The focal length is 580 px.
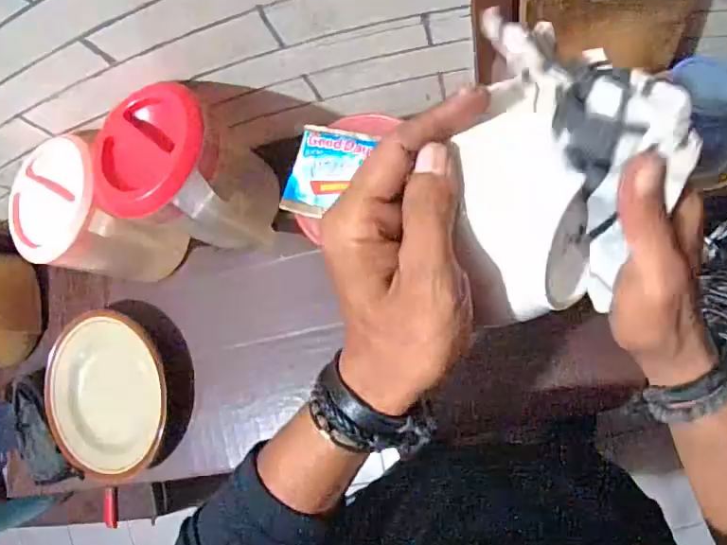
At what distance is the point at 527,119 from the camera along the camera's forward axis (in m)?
0.27

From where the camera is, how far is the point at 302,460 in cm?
29.9

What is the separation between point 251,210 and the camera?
0.71 meters

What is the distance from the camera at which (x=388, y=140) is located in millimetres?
259

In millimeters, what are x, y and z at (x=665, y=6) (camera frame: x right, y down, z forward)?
(253, -251, 436)

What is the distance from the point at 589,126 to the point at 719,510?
25.2 cm

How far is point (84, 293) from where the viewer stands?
2.502 ft

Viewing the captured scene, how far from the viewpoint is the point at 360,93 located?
622mm

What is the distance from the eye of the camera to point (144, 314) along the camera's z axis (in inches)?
26.69

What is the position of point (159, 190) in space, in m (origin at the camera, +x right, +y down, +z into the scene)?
(-0.185, -0.075, 0.496)

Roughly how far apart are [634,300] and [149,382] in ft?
1.87

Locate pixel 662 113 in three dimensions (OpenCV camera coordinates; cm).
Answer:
(12.6, -7.4, 22.4)

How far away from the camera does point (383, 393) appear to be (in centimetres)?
27.4

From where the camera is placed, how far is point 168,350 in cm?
67.1
